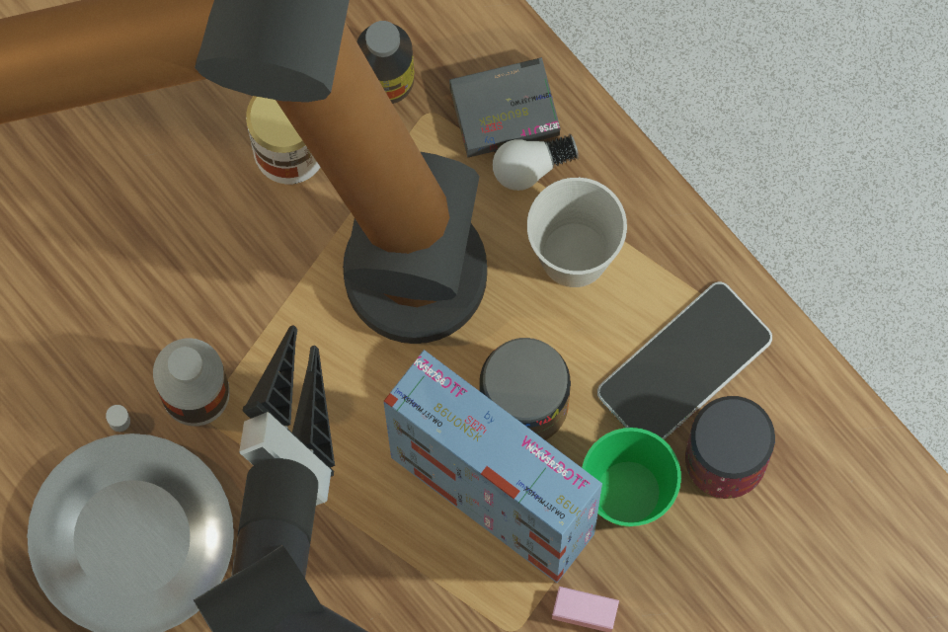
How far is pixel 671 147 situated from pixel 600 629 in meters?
0.913

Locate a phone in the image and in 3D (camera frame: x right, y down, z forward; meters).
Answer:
[685,362], at (0.191, 0.042, 3.623)

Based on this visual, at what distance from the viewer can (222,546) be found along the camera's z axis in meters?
3.581

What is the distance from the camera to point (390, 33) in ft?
11.684

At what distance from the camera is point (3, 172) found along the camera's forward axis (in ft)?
12.049

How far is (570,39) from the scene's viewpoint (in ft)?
14.367

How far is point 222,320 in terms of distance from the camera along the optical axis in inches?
143.38

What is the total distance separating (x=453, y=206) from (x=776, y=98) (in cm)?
100.4

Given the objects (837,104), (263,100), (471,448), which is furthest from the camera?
(837,104)

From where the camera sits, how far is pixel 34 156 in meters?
3.676

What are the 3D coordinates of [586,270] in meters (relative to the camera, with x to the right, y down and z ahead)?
(0.102, -0.042, 3.646)

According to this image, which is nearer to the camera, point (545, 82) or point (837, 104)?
point (545, 82)

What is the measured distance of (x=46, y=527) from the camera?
3.588 metres

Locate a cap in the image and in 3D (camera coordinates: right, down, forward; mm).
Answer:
(118, 418), at (-319, 92, 3596)

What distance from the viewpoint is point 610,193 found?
3.552m

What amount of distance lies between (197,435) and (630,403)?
0.392 metres

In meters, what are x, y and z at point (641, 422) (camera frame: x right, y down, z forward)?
(0.151, 0.096, 3.611)

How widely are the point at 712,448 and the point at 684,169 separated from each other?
88.8cm

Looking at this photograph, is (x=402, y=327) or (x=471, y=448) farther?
(x=402, y=327)
